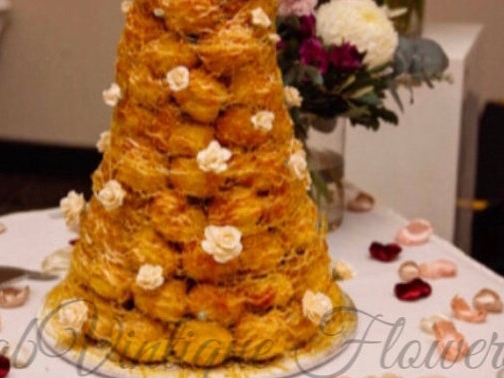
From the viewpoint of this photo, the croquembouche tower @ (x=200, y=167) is 183.6 cm away.
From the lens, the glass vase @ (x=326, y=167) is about 229.6 cm away.
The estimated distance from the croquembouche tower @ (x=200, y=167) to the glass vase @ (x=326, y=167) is 48.4 cm.
